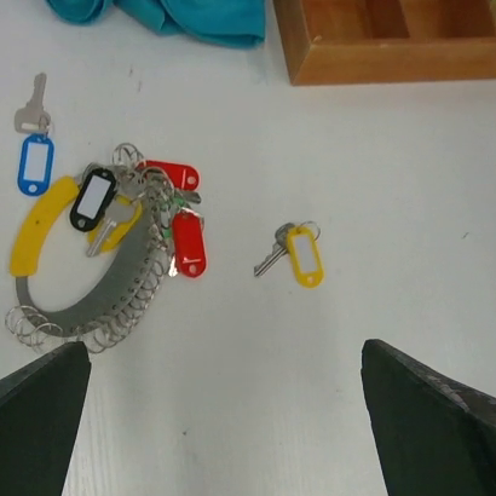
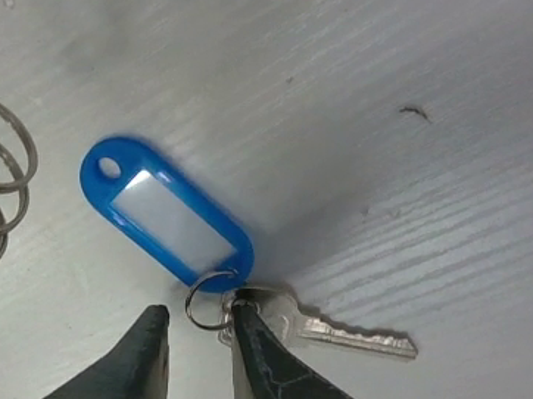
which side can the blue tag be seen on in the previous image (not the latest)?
Left.
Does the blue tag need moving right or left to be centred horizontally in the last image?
Right.
